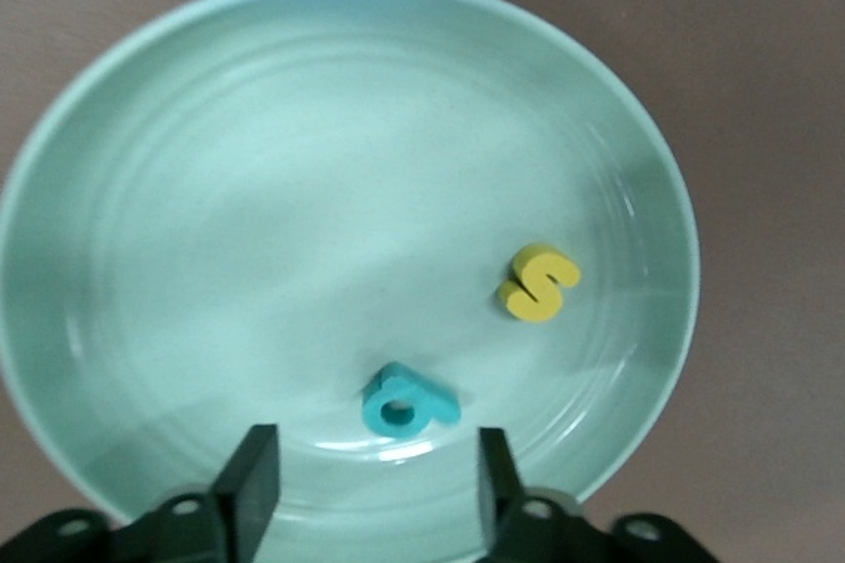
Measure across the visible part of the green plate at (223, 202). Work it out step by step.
True size ≈ 19.3 cm
Edge pixels: (25, 142), (662, 407)
Size in pixels = √((662 − 25)² + (407 − 142)²) = 690 px
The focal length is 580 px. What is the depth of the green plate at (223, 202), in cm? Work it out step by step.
Distance from the camera = focal length × true size / size in pixels = 580 × 19.3 / 690 = 16.2 cm
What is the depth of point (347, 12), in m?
0.140
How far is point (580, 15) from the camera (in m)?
0.159
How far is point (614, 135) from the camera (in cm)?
15.5
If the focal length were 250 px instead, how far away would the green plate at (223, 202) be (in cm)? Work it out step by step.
Distance from the camera = focal length × true size / size in pixels = 250 × 19.3 / 690 = 7.0 cm
